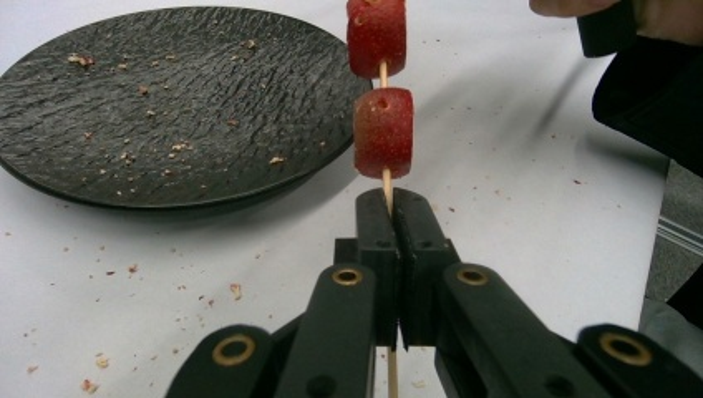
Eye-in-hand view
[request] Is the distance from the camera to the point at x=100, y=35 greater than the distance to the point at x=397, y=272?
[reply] Yep.
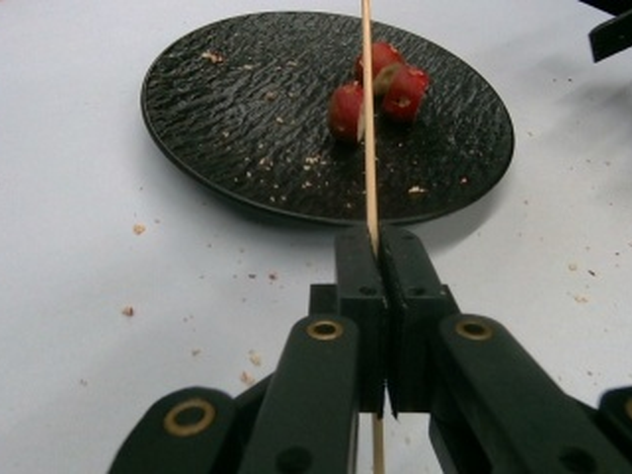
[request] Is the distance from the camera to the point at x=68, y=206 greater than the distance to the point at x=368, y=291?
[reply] Yep.
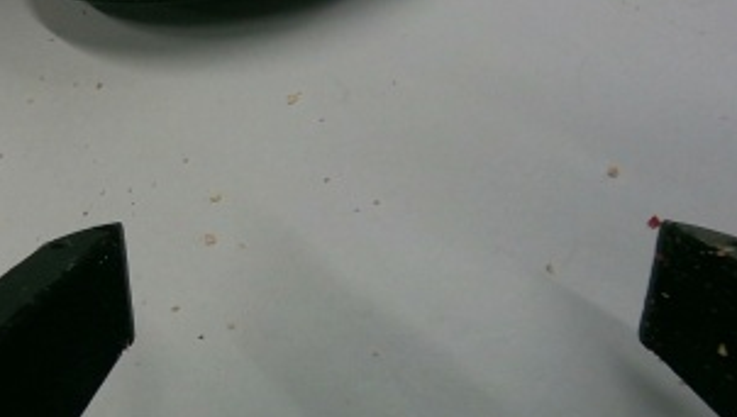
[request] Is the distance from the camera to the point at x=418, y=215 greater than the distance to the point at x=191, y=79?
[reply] Nope.
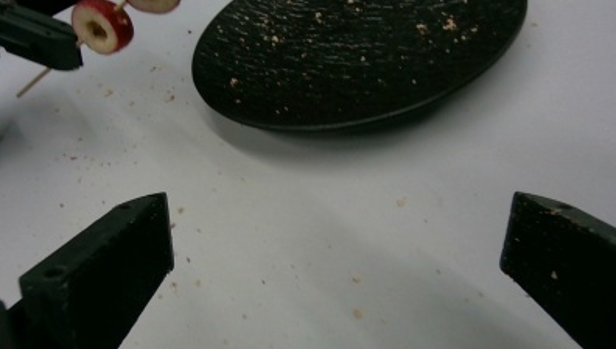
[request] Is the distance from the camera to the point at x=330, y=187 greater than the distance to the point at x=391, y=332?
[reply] Yep.
